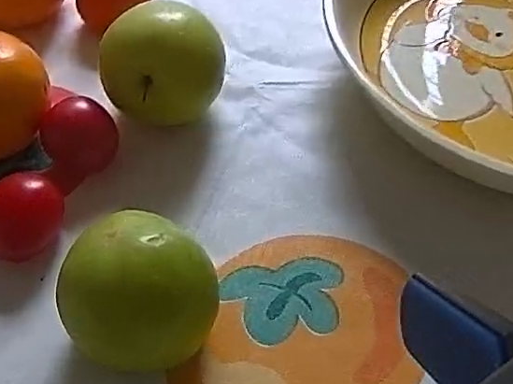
Taking max over x of the image's centre point and the green apple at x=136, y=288, which would be picked, the centre or the object? Format: JSON
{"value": "the centre"}
If the green apple were pushed a little toward the right edge of the frame, would it get farther from the centre? Format: JSON
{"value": "no"}
